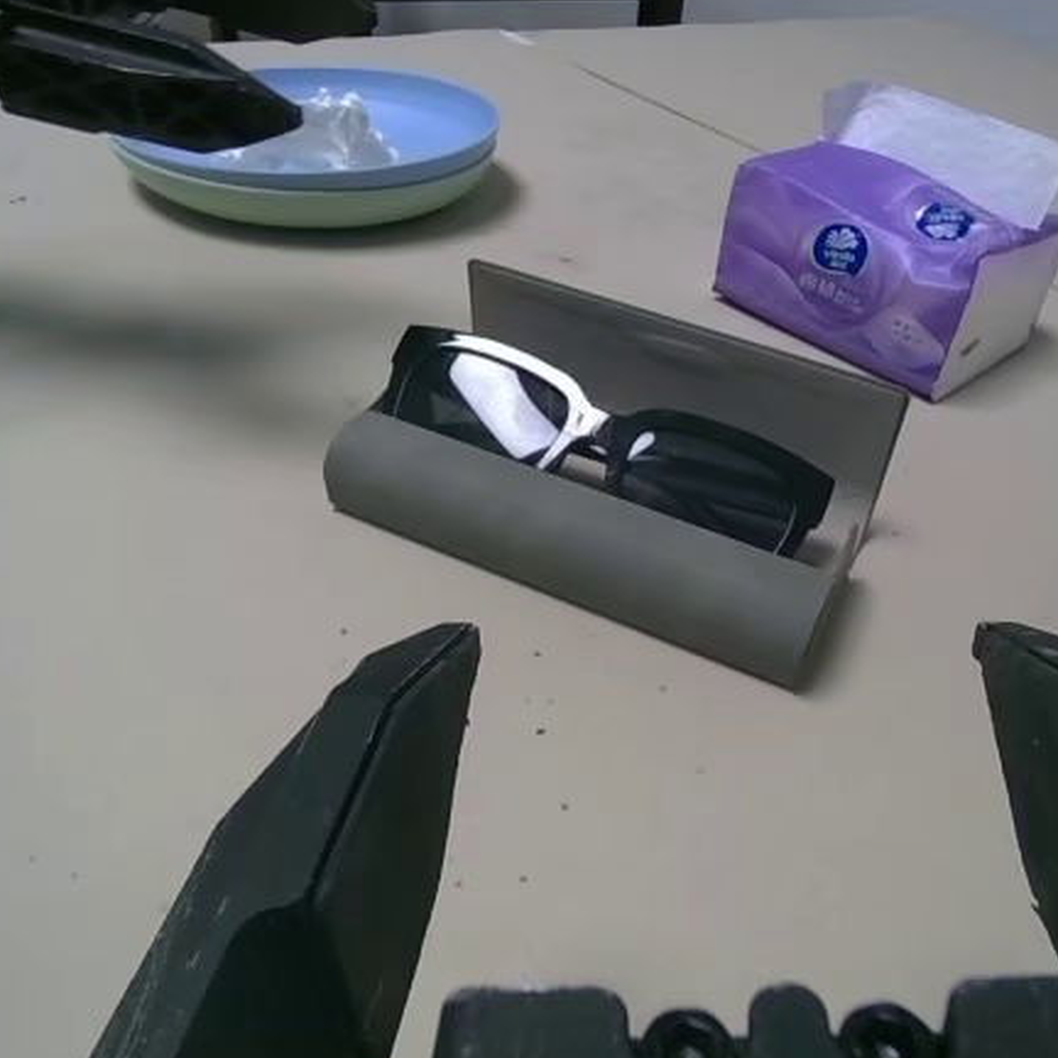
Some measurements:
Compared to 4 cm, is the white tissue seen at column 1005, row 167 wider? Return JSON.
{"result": false}
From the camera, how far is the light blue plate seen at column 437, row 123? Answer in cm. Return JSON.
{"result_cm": 53.5}
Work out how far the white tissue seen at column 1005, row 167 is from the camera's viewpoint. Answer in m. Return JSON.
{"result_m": 0.375}
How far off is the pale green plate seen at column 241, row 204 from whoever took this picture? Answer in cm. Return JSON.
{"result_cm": 42.1}
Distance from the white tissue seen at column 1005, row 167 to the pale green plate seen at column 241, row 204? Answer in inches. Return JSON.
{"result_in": 12.6}
